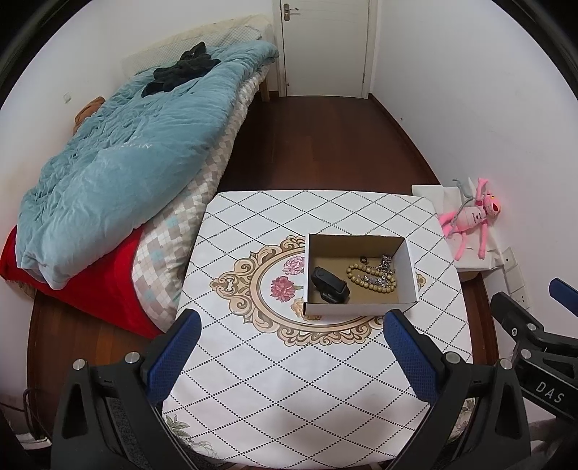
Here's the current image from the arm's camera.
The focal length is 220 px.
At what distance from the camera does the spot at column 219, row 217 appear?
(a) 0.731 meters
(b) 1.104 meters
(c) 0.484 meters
c
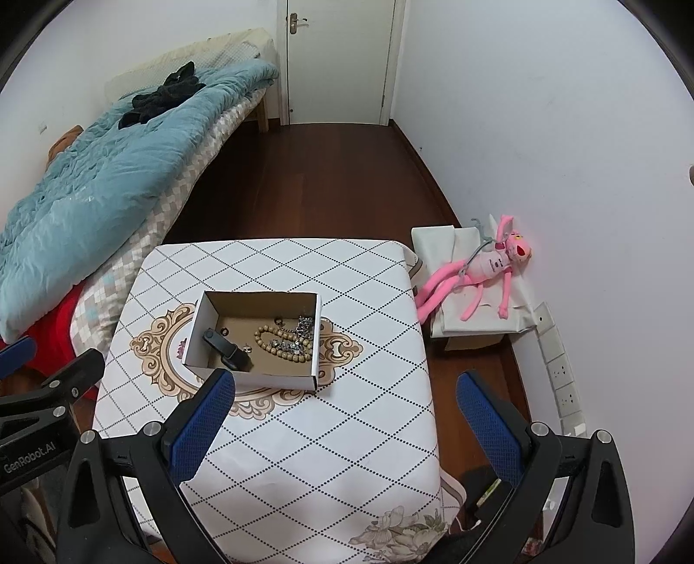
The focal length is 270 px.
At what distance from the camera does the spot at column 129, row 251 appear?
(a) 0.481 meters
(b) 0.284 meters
a
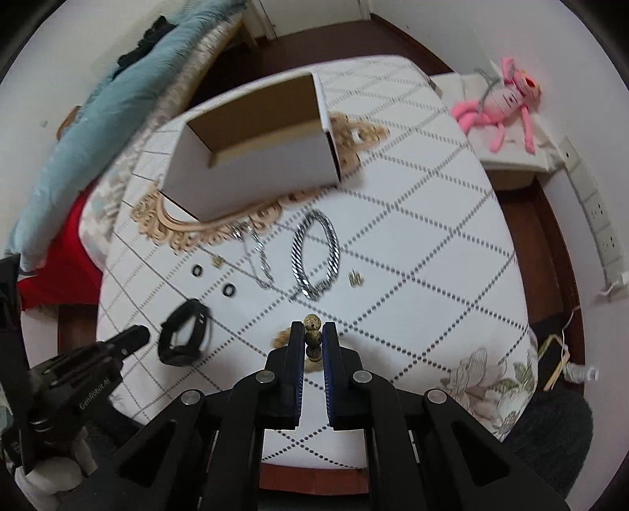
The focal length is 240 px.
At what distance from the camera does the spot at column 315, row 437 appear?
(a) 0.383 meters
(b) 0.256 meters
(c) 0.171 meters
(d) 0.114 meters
c
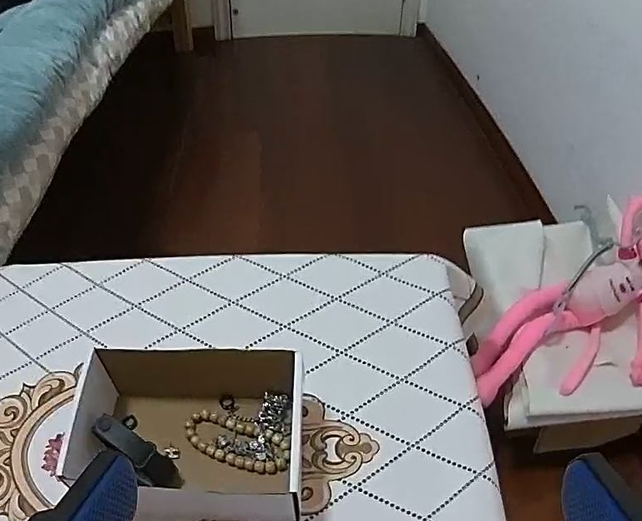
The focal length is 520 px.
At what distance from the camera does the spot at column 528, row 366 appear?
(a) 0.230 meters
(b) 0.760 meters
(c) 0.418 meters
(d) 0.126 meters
b
